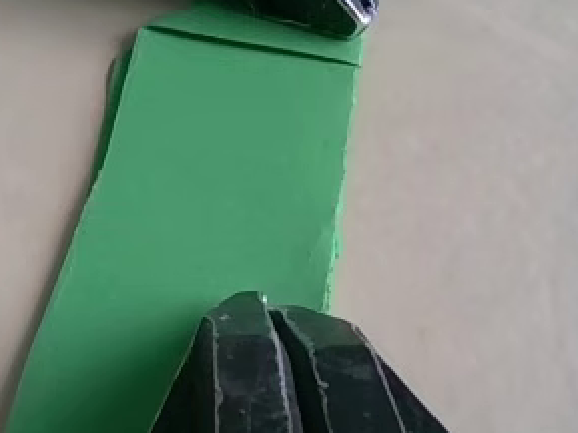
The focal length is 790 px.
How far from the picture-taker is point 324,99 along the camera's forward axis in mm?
129

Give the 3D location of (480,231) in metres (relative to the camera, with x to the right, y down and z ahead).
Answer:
(0.028, 0.002, 0.120)

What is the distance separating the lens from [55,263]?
11.2 cm

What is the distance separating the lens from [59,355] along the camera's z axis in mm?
104

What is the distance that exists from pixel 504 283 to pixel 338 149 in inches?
1.27

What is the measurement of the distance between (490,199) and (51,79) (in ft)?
0.243

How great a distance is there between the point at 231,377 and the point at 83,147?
6.4cm

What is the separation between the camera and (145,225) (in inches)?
4.54

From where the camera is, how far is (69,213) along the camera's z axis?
4.58 inches

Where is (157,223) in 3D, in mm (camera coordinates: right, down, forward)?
(-20, 1, 116)

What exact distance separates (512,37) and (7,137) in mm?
89

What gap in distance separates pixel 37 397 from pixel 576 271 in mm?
79

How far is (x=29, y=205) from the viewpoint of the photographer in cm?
11.7

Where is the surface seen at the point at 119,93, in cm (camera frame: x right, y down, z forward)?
(-2.8, -2.0, 12.9)

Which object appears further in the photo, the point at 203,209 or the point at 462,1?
the point at 462,1

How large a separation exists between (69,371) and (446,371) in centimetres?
5.1

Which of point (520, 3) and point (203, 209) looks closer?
point (203, 209)

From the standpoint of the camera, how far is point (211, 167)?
0.397 ft

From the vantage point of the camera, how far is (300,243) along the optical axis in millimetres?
116

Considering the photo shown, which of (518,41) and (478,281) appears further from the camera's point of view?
(518,41)

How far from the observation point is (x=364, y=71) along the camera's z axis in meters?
0.134
